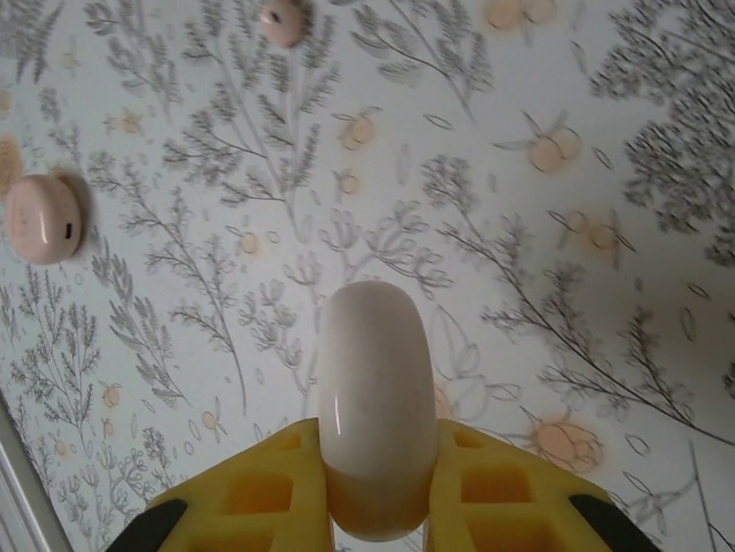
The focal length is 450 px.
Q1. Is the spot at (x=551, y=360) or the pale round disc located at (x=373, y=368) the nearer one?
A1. The pale round disc located at (x=373, y=368).

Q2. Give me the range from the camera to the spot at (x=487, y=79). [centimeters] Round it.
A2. 14 cm.

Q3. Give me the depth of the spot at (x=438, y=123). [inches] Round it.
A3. 6 in.

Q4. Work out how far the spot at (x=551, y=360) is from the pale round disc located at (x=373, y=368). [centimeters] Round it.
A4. 9 cm.

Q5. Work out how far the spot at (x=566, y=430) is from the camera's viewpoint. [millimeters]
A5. 142 mm.

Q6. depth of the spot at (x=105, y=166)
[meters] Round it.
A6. 0.24 m.

